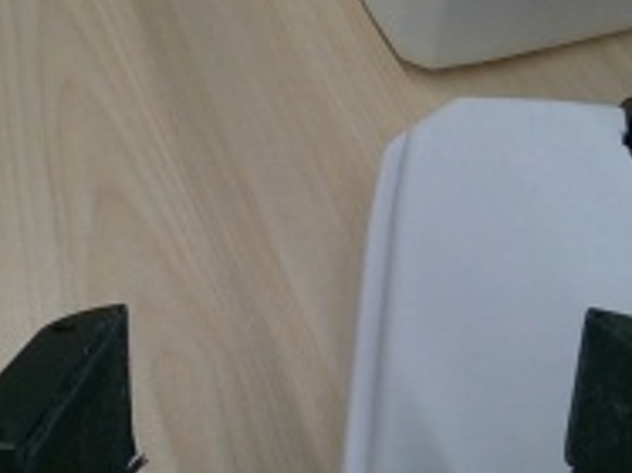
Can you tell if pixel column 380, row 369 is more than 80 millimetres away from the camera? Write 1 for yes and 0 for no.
1
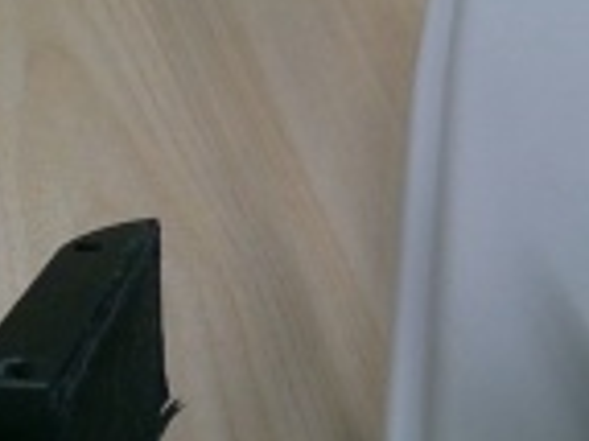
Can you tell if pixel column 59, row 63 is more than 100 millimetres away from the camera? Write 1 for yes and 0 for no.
1
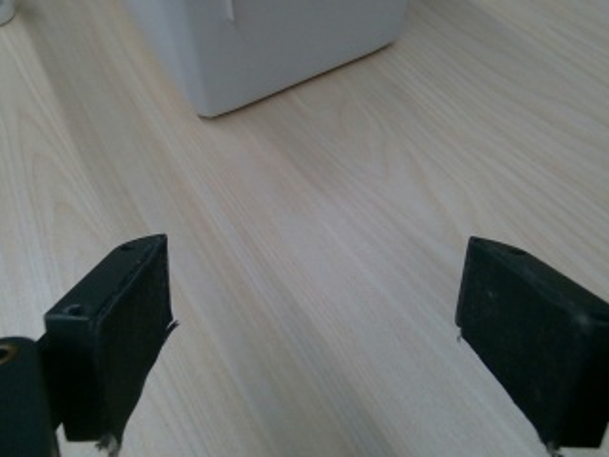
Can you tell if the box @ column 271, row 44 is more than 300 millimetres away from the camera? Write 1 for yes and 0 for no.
0
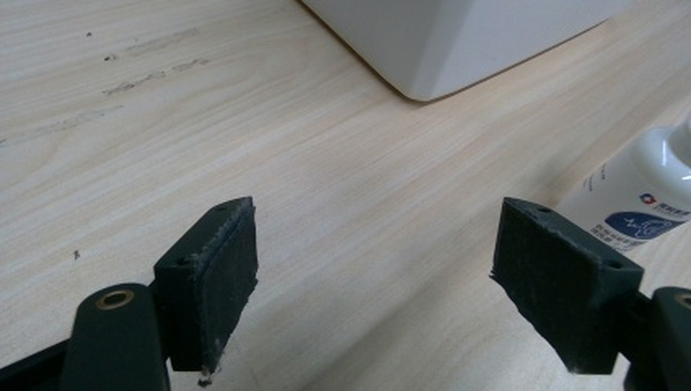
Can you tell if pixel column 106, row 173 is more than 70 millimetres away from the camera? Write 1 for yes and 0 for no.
1
